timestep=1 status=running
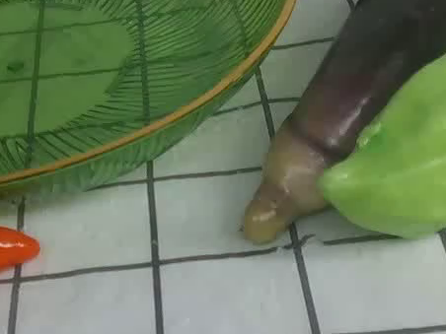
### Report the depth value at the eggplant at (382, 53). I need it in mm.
Maybe 326 millimeters.

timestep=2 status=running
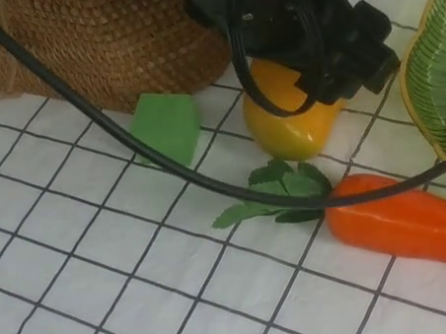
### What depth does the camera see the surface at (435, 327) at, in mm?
I'd say 487 millimeters.

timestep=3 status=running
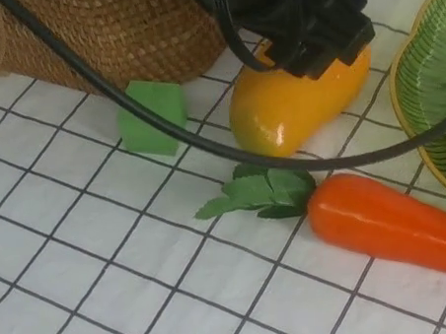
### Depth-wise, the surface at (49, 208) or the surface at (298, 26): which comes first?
The surface at (298, 26) is nearer.

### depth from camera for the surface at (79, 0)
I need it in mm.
Somewhere near 560 millimeters.

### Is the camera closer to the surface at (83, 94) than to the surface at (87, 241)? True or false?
false

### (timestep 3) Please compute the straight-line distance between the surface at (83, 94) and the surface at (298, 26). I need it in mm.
Just about 254 millimeters.

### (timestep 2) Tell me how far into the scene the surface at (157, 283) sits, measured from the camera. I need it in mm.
I'd estimate 543 millimeters.

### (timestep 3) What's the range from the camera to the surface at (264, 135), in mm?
The camera is 549 millimeters from the surface at (264, 135).

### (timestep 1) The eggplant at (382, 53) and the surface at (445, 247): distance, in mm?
About 74 millimeters apart.

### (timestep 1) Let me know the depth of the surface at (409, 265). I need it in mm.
295 millimeters, roughly.

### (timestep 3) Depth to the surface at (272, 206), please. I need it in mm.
It's roughly 533 millimeters from the lens.

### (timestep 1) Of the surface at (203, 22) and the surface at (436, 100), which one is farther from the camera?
The surface at (203, 22), it's more distant.

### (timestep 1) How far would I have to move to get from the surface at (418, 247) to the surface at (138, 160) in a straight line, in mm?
Roughly 100 millimeters in a straight line.

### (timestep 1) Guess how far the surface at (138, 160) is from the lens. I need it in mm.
Maybe 317 millimeters.

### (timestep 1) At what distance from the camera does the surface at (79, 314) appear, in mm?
Its depth is about 287 millimeters.

